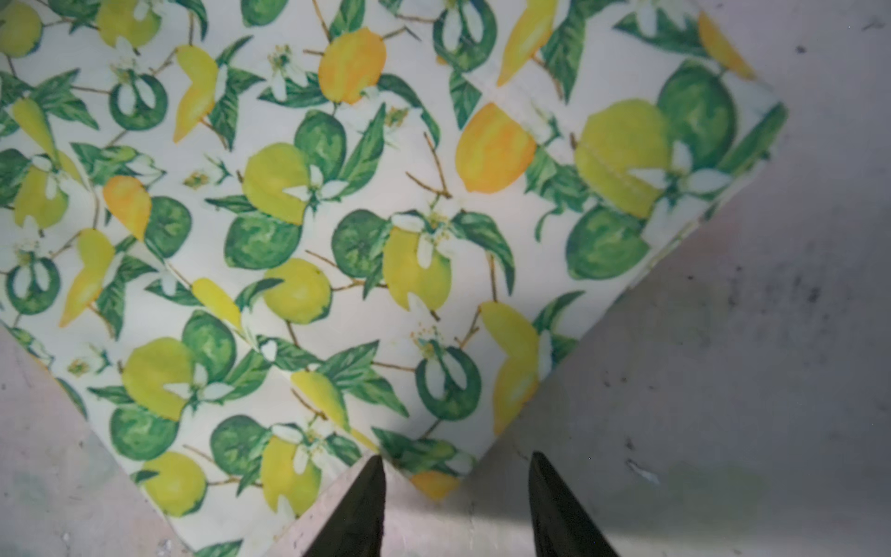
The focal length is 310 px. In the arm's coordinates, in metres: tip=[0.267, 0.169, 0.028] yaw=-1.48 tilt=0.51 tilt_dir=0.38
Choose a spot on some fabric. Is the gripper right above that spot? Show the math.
Fabric: pixel (332, 210)
Where the gripper would land: (453, 457)
Error right in the image: about -0.040 m
Error up in the image: about 0.076 m
Image right, in the arm's axes = (cos(yaw), sin(yaw)) = (cos(-1.48), sin(-1.48)) = (0.091, -0.996)
Image up, in the arm's axes = (-sin(yaw), cos(yaw)) = (0.996, 0.091)
Move = error right * image right + error up * image up = -0.040 * (0.091, -0.996) + 0.076 * (0.996, 0.091) = (0.072, 0.047) m
New position = tip + move = (0.267, 0.169) + (0.072, 0.047) = (0.339, 0.216) m
Distance to move = sqrt(0.072^2 + 0.047^2) = 0.086 m
Lined up (within 0.02 m)? 0.086 >= 0.02, so no
